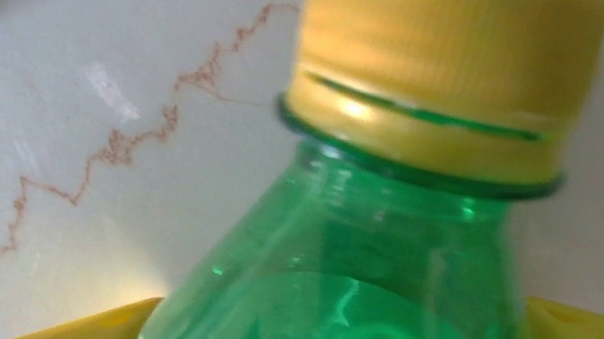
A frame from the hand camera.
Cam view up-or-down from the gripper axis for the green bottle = up
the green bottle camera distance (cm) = 7
